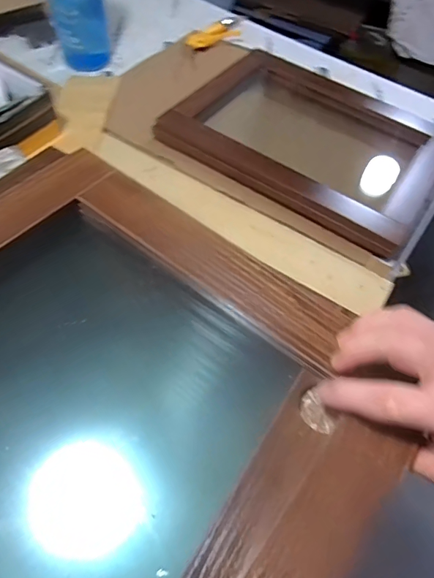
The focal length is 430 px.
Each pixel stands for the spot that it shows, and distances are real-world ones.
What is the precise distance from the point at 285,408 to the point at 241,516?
6.7cm

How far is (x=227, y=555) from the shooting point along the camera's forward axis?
23.1 centimetres

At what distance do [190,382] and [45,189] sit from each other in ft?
1.899

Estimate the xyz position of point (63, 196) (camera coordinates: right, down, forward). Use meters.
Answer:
(-0.126, -0.076, 0.352)

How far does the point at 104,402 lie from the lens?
0.817 metres

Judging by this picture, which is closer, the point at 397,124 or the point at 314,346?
the point at 314,346

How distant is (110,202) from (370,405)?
0.804ft

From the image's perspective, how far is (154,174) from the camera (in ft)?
2.433

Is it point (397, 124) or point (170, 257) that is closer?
point (170, 257)

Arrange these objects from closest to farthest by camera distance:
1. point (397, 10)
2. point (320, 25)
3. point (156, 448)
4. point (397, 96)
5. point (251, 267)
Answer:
1. point (251, 267)
2. point (156, 448)
3. point (397, 96)
4. point (397, 10)
5. point (320, 25)

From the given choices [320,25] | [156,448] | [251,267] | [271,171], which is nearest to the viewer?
[251,267]

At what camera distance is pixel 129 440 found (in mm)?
827

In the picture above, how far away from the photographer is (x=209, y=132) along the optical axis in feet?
2.518

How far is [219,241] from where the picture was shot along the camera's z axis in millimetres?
330

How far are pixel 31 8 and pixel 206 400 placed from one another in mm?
984

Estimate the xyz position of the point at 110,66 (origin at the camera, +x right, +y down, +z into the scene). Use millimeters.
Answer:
(-234, -489, 933)

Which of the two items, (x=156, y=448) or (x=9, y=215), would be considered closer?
(x=9, y=215)

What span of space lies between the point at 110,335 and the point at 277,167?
1.422 ft

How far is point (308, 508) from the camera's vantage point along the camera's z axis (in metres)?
0.235

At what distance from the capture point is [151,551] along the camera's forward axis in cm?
81.2

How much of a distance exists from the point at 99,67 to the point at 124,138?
0.253 meters

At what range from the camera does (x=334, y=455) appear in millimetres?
249

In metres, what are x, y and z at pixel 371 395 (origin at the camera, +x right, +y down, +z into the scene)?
(0.086, 0.059, 0.238)
